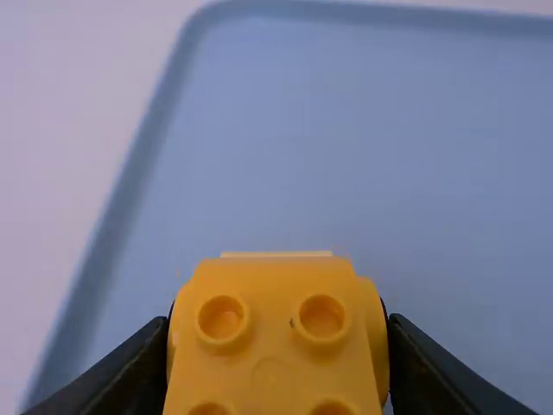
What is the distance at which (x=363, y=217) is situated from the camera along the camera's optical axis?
0.137m

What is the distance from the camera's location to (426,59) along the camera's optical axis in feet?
0.592

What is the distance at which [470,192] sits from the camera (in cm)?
14.2

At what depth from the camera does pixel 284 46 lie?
0.186m

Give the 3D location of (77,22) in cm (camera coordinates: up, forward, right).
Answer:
(11.4, 20.1, -12.0)

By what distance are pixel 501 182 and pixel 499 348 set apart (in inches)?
2.74

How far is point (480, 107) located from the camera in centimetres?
16.4

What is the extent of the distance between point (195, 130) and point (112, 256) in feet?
0.222

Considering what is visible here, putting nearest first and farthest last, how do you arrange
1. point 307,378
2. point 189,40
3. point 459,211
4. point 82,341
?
1. point 307,378
2. point 82,341
3. point 459,211
4. point 189,40

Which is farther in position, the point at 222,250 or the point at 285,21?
the point at 285,21

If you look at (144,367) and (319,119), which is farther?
(319,119)

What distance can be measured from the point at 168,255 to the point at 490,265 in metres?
0.123

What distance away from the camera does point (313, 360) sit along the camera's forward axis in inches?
2.64

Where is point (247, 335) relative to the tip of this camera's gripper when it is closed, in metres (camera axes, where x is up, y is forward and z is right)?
(0.010, -0.026, -0.007)

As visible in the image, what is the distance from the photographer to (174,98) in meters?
0.169

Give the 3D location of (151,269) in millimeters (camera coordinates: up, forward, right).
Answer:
(-22, 128, -48)

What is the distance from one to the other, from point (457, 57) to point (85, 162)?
0.642 feet

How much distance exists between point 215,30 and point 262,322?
0.586ft

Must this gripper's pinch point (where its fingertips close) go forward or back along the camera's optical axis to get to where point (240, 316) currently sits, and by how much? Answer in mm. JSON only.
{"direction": "back", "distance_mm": 23}

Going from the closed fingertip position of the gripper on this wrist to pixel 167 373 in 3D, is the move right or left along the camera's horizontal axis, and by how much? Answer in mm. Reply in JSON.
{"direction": "left", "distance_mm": 28}

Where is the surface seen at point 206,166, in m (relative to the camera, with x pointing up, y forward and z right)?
(0.020, 0.150, -0.032)

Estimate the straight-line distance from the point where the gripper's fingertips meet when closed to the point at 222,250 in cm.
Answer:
4.7

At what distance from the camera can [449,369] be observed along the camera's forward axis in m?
0.063

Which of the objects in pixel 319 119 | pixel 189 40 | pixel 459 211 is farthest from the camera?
pixel 189 40

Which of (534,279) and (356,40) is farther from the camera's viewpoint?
(356,40)

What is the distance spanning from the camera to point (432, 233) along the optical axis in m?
0.133

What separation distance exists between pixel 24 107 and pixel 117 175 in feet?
0.230
